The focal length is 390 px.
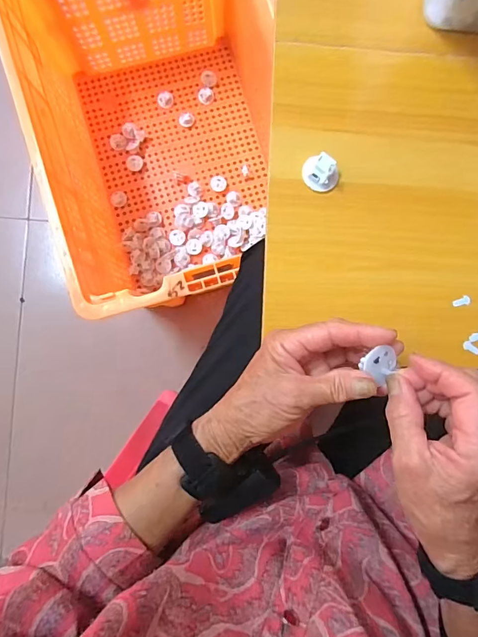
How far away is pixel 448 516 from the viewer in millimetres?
240

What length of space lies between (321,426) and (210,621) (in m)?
0.315

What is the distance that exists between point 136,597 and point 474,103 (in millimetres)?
493

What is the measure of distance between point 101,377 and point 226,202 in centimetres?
47.8

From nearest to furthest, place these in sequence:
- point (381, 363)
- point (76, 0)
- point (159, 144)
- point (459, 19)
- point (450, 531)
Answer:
1. point (450, 531)
2. point (381, 363)
3. point (459, 19)
4. point (76, 0)
5. point (159, 144)

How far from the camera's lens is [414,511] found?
252mm

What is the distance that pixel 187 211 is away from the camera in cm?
84.1

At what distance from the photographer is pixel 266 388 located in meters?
0.290

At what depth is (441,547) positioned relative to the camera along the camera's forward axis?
0.249m

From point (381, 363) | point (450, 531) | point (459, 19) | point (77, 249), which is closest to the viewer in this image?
point (450, 531)

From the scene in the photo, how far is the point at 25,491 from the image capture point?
0.855 m

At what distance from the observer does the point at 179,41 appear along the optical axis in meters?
0.839

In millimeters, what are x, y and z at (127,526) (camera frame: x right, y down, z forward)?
(-82, 155, 299)

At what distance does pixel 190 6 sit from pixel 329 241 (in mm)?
688

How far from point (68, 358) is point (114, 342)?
10.1cm

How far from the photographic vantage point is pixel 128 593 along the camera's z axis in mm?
228

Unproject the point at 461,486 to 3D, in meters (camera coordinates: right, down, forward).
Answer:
(0.135, 0.102, 0.231)

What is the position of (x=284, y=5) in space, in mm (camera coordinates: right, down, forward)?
(44, -296, 372)

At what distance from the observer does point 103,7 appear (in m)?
0.721

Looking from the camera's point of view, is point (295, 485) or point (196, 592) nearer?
point (196, 592)

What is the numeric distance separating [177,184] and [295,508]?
2.331ft

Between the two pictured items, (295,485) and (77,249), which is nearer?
(295,485)

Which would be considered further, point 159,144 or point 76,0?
point 159,144
